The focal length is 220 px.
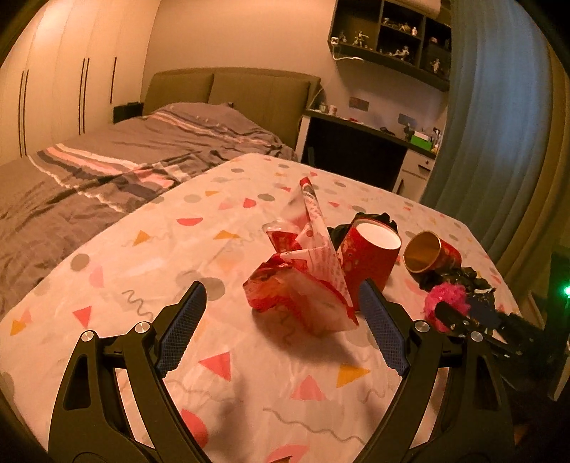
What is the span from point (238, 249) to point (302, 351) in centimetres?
14.6

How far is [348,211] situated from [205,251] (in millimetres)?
288

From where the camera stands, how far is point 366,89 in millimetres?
1483

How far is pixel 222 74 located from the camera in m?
1.539

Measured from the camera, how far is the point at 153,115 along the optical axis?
136.7cm

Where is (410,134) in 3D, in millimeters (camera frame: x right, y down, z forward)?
(1063, -770, 1468)

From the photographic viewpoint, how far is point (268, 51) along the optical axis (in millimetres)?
1479

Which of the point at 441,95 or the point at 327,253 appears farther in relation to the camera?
the point at 441,95

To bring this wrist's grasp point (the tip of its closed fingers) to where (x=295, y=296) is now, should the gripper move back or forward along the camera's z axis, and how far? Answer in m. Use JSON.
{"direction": "forward", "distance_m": 0.040}

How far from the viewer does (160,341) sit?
6.3cm

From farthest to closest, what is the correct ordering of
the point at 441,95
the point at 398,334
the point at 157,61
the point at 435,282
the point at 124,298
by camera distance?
the point at 157,61, the point at 441,95, the point at 435,282, the point at 124,298, the point at 398,334

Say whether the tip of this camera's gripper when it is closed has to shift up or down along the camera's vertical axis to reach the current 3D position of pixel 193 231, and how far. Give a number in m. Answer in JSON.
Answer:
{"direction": "up", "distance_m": 0.029}

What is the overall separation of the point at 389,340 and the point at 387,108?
1989 mm

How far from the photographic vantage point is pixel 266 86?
1477 millimetres

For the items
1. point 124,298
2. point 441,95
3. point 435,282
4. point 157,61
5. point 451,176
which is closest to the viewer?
point 124,298

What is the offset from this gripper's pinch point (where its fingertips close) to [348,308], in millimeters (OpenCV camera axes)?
(46, 22, 11)

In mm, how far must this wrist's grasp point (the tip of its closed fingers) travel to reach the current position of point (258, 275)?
31

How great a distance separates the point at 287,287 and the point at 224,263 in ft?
0.333

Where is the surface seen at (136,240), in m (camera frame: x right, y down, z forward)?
(-0.188, 0.018, 0.234)

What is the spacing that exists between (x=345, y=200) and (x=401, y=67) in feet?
5.303

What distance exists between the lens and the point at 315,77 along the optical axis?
1.469m

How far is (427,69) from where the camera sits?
106.5 cm

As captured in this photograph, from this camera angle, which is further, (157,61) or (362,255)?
(157,61)

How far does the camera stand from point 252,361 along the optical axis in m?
0.149

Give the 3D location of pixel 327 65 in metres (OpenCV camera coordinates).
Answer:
(0.377, -1.375, 1.451)

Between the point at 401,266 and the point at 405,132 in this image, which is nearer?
the point at 401,266

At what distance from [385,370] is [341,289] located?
106 millimetres
